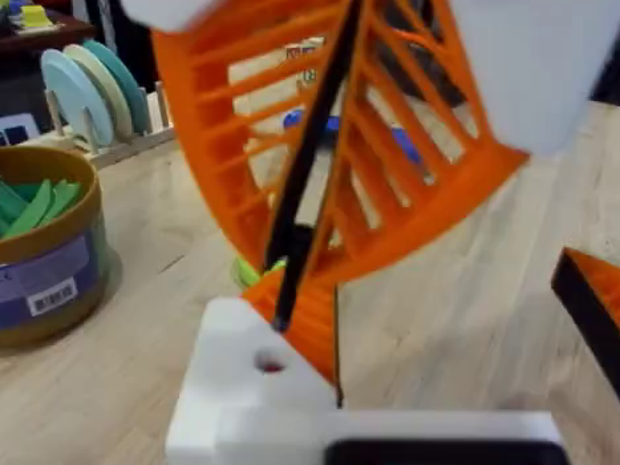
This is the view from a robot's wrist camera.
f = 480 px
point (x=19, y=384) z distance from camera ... 0.333 m
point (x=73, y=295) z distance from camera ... 0.356 m
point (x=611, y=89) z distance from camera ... 1.574 m
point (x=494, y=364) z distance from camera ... 0.355 m
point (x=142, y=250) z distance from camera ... 0.454 m
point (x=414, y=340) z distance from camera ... 0.372 m
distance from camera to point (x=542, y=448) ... 0.079 m
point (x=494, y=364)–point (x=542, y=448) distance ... 0.300 m
